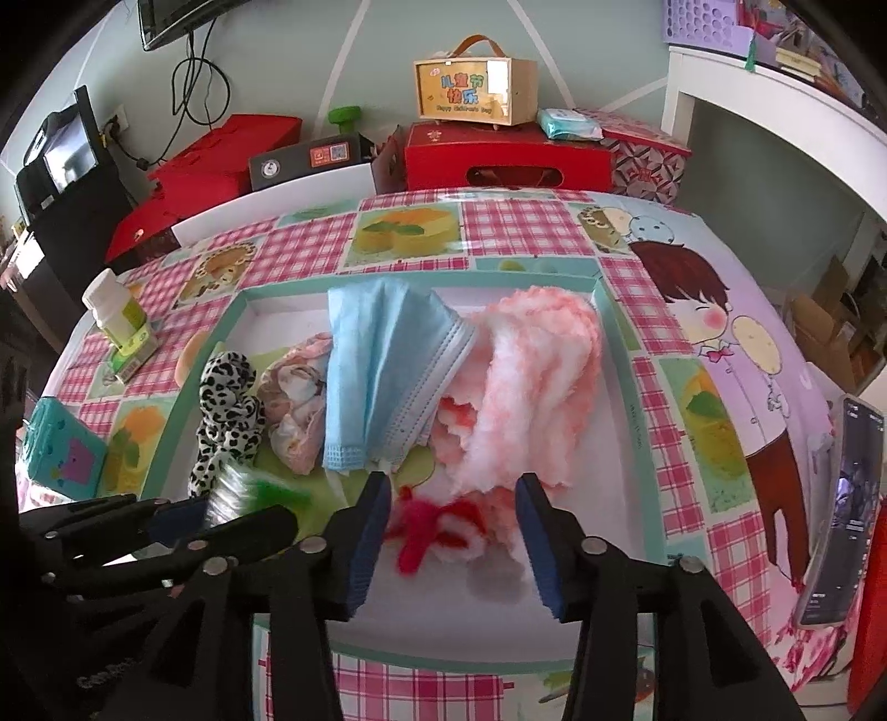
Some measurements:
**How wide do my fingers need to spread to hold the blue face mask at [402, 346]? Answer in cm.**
5.8 centimetres

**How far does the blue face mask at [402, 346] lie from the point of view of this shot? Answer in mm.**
148 millimetres

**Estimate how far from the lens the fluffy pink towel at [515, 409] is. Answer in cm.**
13.3 centimetres

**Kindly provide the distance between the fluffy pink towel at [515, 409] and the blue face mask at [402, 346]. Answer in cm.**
5.6 centimetres

